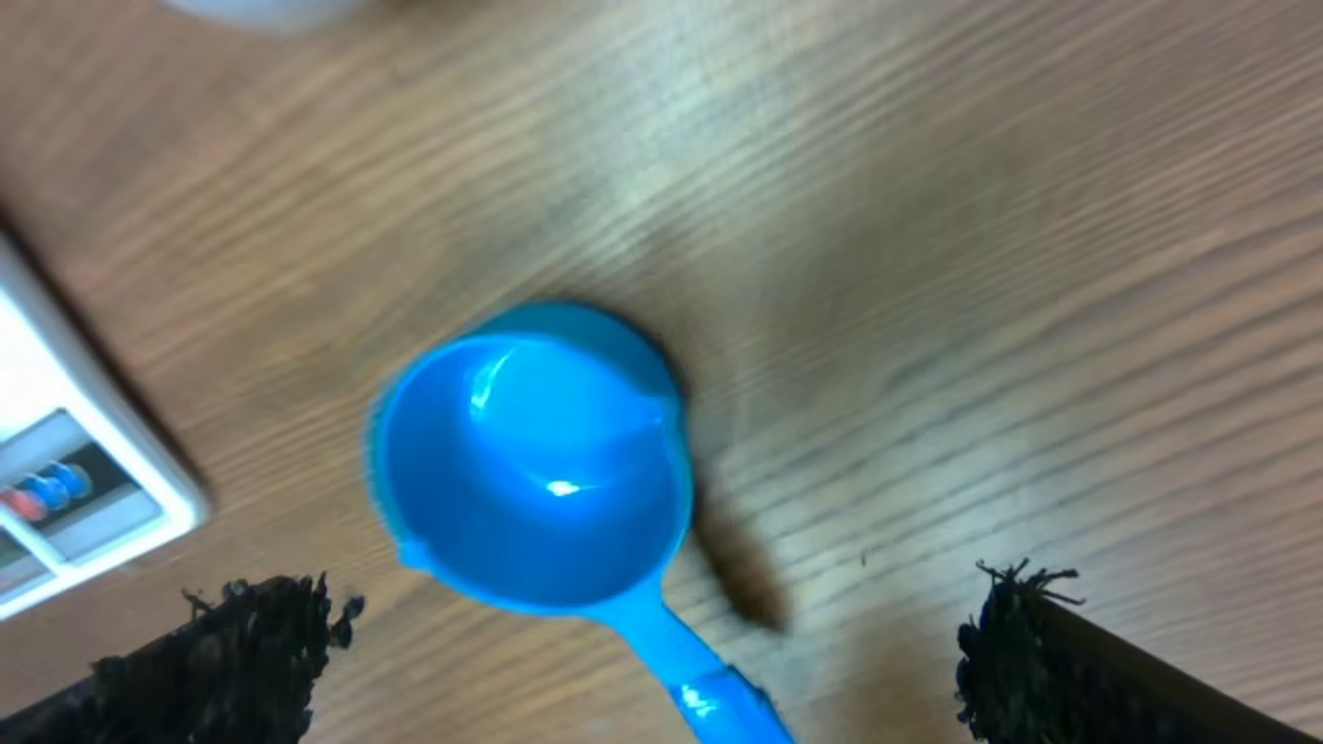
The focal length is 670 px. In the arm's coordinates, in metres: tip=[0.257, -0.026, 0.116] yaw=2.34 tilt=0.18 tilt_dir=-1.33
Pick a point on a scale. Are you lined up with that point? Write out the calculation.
Scale: at (98, 492)
Spot straight below the gripper: (719, 346)
Error right in the image ≈ -0.234 m
Error up in the image ≈ -0.066 m
Image right, in the arm's axes = (cos(yaw), sin(yaw)) = (cos(2.34), sin(2.34)) = (-0.696, 0.718)
Image up, in the arm's axes = (-sin(yaw), cos(yaw)) = (-0.718, -0.696)
Move = error right × image right + error up × image up = -0.234 × (-0.696, 0.718) + (-0.066) × (-0.718, -0.696) = (0.210, -0.122) m
New position = tip + move = (0.257, -0.026) + (0.210, -0.122) = (0.467, -0.148) m
Distance to move = √(0.210² + (-0.122)²) = 0.243 m
Lined up (within 0.02 m)? 0.243 ≥ 0.02, so no
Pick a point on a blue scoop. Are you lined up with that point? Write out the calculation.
Blue scoop: at (530, 474)
Spot straight below the gripper: (719, 346)
Error right in the image ≈ -0.062 m
Error up in the image ≈ -0.047 m
Image right, in the arm's axes = (cos(yaw), sin(yaw)) = (cos(2.34), sin(2.34)) = (-0.696, 0.718)
Image up, in the arm's axes = (-sin(yaw), cos(yaw)) = (-0.718, -0.696)
Move = error right × image right + error up × image up = -0.062 × (-0.696, 0.718) + (-0.047) × (-0.718, -0.696) = (0.077, -0.012) m
New position = tip + move = (0.257, -0.026) + (0.077, -0.012) = (0.334, -0.038) m
Distance to move = √(0.077² + (-0.012)²) = 0.078 m
Lined up (within 0.02 m)? 0.078 ≥ 0.02, so no
